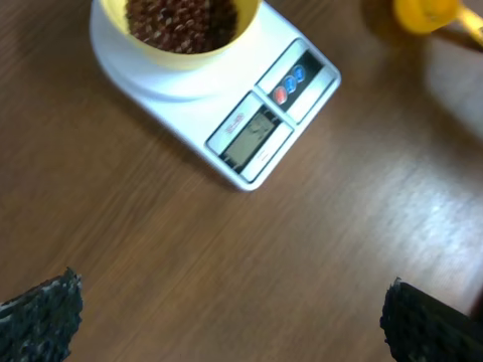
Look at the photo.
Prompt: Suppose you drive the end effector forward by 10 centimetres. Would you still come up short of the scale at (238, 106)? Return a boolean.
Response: True

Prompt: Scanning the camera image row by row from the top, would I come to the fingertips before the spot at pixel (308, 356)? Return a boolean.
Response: True

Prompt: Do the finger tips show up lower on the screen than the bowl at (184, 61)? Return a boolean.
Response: True

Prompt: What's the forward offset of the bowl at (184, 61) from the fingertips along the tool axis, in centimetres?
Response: 18.8 centimetres

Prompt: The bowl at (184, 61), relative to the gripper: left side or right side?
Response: Left

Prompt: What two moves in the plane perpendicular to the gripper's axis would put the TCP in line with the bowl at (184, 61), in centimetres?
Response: 4.0 centimetres to the left / 4.5 centimetres up

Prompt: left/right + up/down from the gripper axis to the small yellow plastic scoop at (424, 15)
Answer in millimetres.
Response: 192 millimetres to the right / 79 millimetres up

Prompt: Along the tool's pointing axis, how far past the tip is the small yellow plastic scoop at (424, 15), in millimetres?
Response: 305 millimetres

